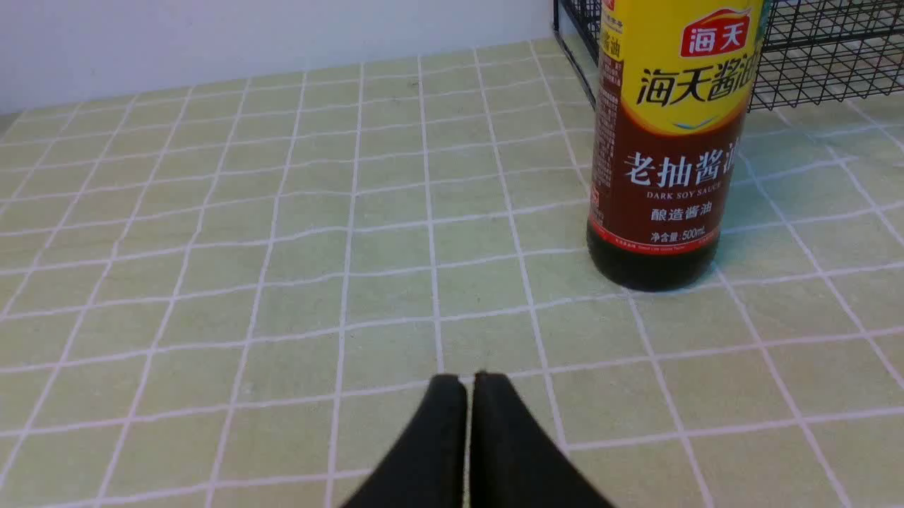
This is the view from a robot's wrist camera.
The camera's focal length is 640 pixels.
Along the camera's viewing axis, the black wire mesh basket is 0.494 metres out.
